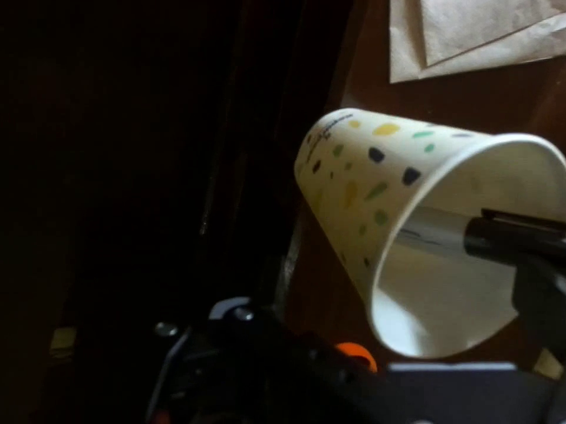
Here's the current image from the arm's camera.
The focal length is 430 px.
Query: Tell me how far into the scene the spot at pixel (440, 108) sits, measured from the camera.
Result: 24.9 centimeters.
Query: Please tell me the depth of the spot at pixel (520, 86) as seen from the camera.
Result: 26.0 centimeters.
Query: Please report how much more distance separates the camera from the spot at pixel (122, 108) than from the black-capped marker at (539, 244).
Result: 29.7 centimeters.
Query: Report the depth difference of the spot at pixel (359, 310) with respect to the spot at pixel (383, 53).
Result: 6.5 centimeters.
Query: The spot at pixel (51, 368) closer than the spot at pixel (134, 97)?
Result: Yes.
Query: How much distance lies between the spot at pixel (383, 53) and the spot at pixel (440, 108), point to point?
Result: 5.3 centimeters.
